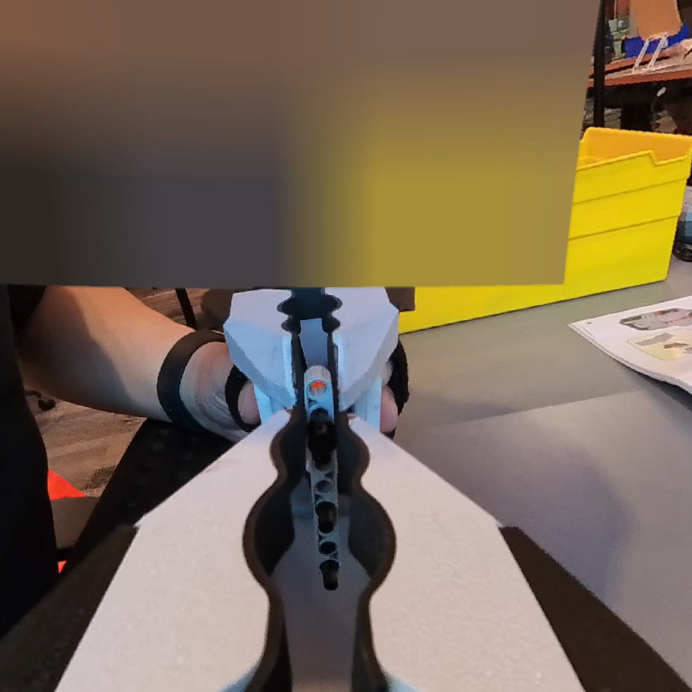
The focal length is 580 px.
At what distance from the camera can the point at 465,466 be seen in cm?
30.6

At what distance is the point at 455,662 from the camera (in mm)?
66

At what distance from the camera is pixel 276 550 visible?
0.330 ft

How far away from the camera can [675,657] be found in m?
0.177

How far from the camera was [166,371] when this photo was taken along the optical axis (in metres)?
0.347

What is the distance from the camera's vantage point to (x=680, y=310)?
0.439 meters

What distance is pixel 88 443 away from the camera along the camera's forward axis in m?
2.185
